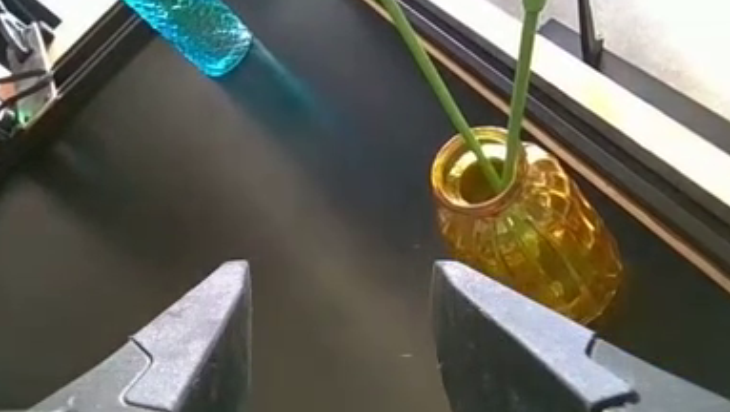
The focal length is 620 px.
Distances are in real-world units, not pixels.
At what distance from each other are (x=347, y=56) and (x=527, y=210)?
26.0 centimetres

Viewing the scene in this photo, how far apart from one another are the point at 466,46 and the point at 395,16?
20.3 cm

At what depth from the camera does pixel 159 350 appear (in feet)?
0.23

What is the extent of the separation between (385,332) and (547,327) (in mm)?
270

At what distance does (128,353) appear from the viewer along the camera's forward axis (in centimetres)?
6.8

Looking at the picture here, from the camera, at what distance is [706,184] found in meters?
0.29

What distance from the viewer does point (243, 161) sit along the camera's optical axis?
463 millimetres

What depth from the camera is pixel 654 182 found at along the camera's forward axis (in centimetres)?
30.7

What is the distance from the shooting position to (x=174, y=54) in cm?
57.7

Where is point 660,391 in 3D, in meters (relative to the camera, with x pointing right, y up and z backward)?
(0.030, -0.019, -0.067)

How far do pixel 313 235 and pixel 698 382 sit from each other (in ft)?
0.72

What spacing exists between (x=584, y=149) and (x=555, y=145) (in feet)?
0.07

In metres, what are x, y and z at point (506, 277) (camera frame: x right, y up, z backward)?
(0.056, -0.028, -0.257)

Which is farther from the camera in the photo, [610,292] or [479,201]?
[610,292]

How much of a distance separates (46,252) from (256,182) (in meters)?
0.23

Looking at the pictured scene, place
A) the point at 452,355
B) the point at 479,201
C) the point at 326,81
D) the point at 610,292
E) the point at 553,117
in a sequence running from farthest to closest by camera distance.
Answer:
the point at 326,81 > the point at 553,117 > the point at 610,292 > the point at 479,201 > the point at 452,355

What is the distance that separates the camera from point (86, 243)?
50.9 cm

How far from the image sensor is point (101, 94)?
24.01 inches

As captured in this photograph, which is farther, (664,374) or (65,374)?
(65,374)

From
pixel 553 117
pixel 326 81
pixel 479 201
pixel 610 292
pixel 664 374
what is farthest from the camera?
pixel 326 81

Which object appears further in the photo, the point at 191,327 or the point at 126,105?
the point at 126,105

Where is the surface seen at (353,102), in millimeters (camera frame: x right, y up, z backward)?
(-9, 74, -437)

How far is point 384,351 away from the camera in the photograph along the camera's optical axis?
0.34 metres
